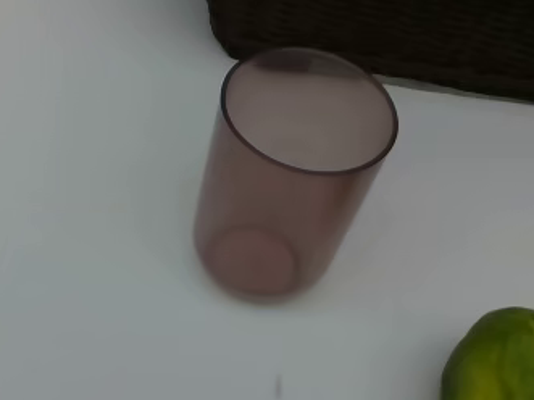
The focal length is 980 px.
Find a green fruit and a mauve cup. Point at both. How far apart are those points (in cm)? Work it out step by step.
Green fruit: at (526, 383), depth ≈ 36.2 cm
Mauve cup: at (305, 133), depth ≈ 40.5 cm
Gap across the image ≈ 12.2 cm
Depth gap = 40.5 - 36.2 = 4.3 cm
Distance = √(gap across the image² + depth gap²) = √(12.2² + 4.3²) = 12.9 cm
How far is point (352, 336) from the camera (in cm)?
43.0
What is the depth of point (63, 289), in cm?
42.8
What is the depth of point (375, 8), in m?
0.48
